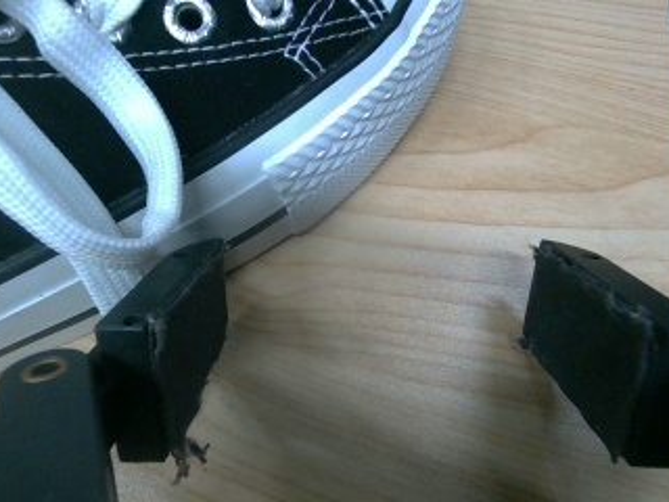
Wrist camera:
<question>Roughly how much farther back than point (182, 59) is point (509, 321)? Tell me briefly.</question>
<answer>Depth difference is 0.021 meters.</answer>
<question>Roughly how much farther back than point (318, 364) is point (483, 155)? Tell me briefly.</question>
<answer>Depth difference is 0.027 meters.</answer>
<question>Roughly how much farther back than point (42, 302) is point (396, 318)? Tell me briefly.</question>
<answer>Depth difference is 0.023 meters.</answer>
